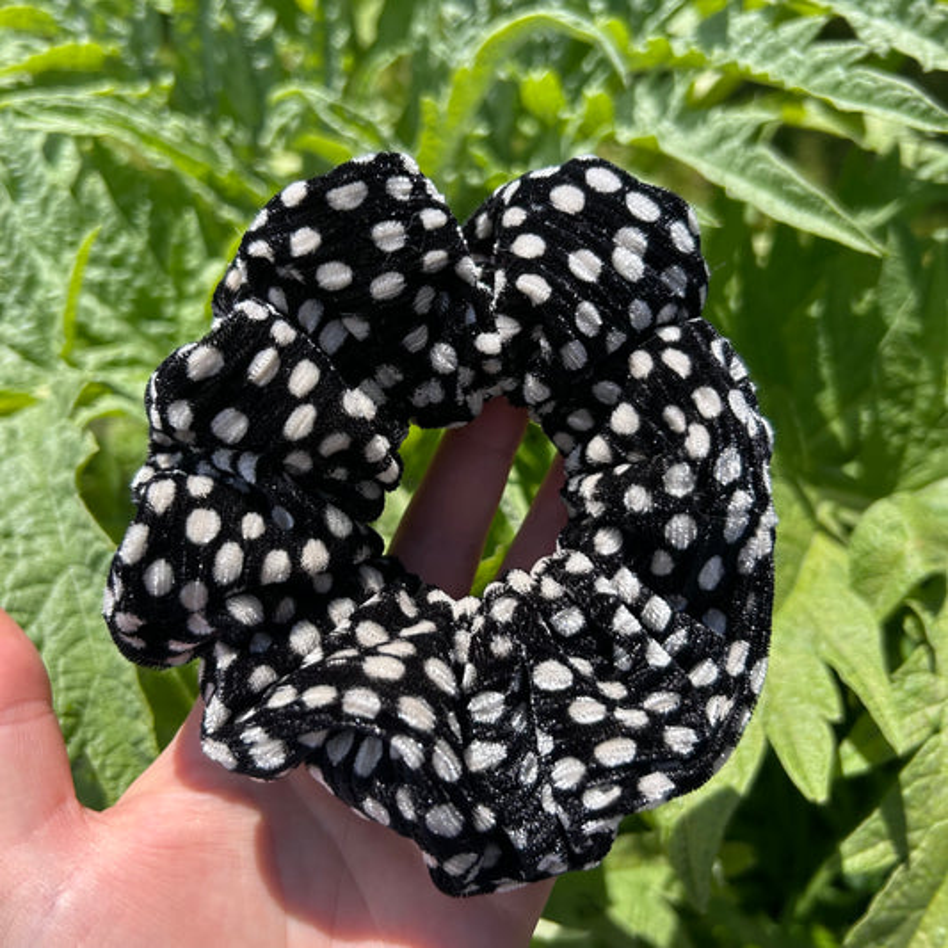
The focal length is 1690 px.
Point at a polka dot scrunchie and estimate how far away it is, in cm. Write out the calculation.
Pixel: (324, 459)
Edges: (399, 155), (522, 881)
Apparent size = √((522 − 399)² + (881 − 155)²) = 736 px
Actual size ≈ 13.8 cm
Distance = focal length × actual size ÷ apparent size = 1690 × 13.8 ÷ 736 = 31.7 cm
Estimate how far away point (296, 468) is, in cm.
31.9
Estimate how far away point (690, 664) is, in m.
0.320
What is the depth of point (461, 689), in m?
0.319
